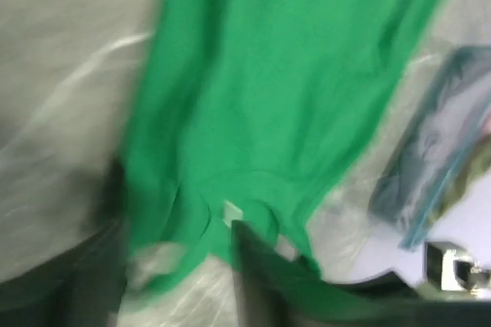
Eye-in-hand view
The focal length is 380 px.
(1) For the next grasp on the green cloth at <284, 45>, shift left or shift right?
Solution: Right
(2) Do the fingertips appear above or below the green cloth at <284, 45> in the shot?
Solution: Below
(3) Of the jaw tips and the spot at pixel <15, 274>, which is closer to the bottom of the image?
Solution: The spot at pixel <15, 274>
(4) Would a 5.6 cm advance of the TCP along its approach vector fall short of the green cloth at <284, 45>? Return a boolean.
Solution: True
